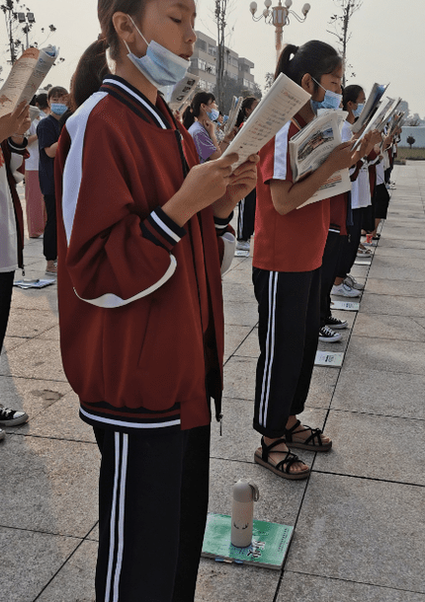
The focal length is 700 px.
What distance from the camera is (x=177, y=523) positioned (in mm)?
1719

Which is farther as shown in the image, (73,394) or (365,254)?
(365,254)

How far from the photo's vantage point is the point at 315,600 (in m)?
2.35

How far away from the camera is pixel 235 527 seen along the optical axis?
261 centimetres

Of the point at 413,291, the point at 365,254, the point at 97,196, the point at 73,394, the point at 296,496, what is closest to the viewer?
the point at 97,196

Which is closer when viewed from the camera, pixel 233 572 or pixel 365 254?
pixel 233 572

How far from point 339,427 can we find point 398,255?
5.85 meters

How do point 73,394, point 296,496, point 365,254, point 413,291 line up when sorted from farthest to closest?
point 365,254, point 413,291, point 73,394, point 296,496

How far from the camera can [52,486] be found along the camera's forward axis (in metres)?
3.07

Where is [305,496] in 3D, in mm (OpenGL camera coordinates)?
(397, -828, -3026)

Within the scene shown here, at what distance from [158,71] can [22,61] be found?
158cm

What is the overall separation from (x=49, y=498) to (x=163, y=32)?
2072 mm

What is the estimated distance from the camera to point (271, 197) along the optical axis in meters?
3.04

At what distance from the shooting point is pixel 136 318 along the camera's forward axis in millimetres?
1508

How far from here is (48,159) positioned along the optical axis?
7312 mm

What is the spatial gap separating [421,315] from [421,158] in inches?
1572

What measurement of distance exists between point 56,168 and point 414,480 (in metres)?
2.30

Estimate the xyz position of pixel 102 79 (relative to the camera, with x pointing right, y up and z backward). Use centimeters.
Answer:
(-29, 58, -179)

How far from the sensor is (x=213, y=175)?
4.77 feet

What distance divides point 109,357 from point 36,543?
4.70ft

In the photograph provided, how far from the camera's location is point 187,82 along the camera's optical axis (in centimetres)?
173

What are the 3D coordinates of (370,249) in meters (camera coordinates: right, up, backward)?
(2.16, 0.71, -9.48)

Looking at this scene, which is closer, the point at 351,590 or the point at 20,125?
the point at 351,590
